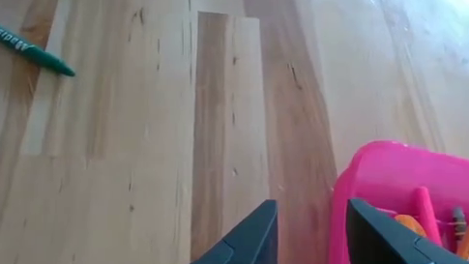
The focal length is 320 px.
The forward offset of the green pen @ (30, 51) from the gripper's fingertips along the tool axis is 3.6 inches.
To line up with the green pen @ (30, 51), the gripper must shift left.
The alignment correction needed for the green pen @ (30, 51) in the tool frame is 6.0 inches left and 2.0 inches up.
